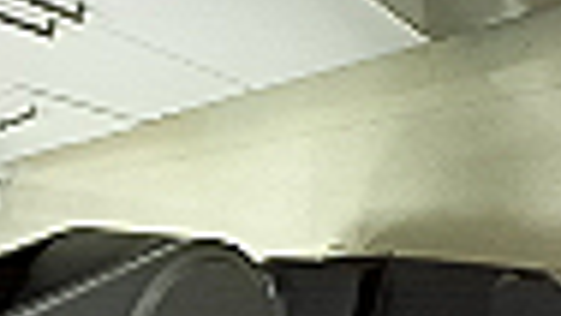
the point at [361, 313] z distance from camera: 731mm
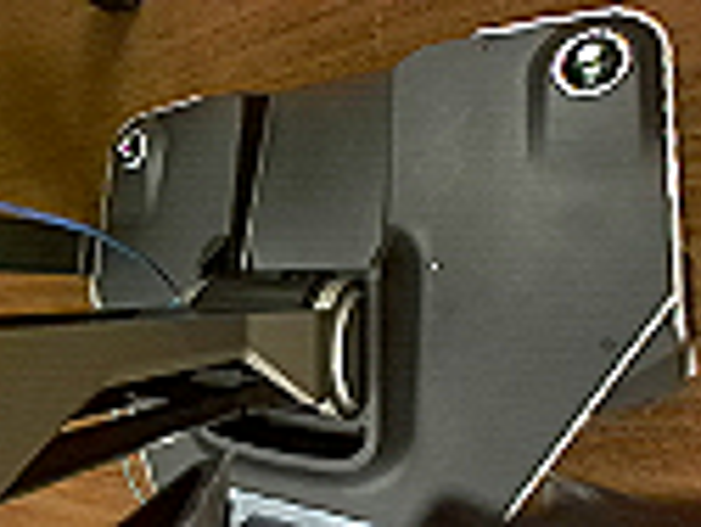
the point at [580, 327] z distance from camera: 416mm
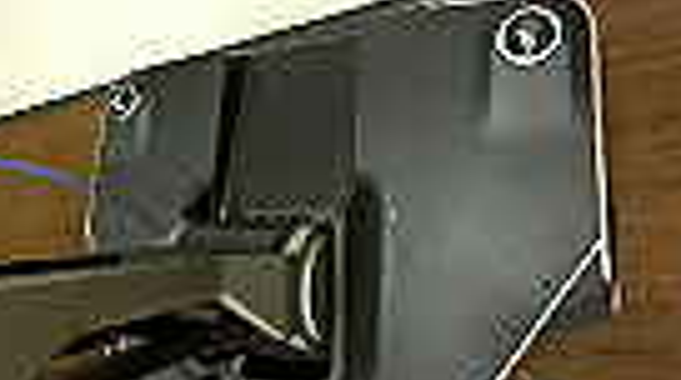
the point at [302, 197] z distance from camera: 540mm
